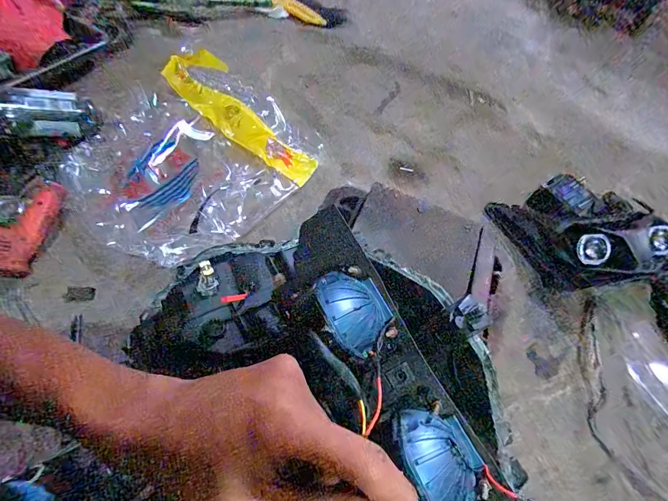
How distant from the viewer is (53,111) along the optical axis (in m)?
0.69

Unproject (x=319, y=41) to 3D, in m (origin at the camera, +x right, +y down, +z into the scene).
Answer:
(-0.051, -0.713, 1.201)

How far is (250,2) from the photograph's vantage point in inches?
45.85

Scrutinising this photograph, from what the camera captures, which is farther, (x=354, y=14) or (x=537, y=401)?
(x=354, y=14)

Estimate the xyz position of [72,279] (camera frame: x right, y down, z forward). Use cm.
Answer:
(-47.1, 5.3, 63.5)

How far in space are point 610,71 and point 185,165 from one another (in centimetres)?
167.9

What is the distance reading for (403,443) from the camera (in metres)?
0.22

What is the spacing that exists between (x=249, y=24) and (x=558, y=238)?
3.663ft

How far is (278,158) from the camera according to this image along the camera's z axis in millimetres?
819

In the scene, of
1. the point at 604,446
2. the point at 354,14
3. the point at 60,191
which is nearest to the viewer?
the point at 604,446

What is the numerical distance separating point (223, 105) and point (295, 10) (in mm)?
529

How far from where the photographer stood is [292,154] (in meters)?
0.82

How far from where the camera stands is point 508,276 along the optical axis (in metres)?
0.78

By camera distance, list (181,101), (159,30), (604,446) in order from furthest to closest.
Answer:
(159,30) > (181,101) > (604,446)

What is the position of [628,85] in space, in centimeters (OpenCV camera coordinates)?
(115.8, -64.9, 138.5)

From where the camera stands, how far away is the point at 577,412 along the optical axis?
637 millimetres

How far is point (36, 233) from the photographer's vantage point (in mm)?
636

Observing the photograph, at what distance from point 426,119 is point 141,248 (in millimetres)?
836

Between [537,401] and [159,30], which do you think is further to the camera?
[159,30]

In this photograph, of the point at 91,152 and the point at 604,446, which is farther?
the point at 91,152

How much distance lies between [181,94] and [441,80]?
785mm

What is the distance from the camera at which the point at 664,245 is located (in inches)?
28.80

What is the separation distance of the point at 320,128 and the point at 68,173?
0.56m
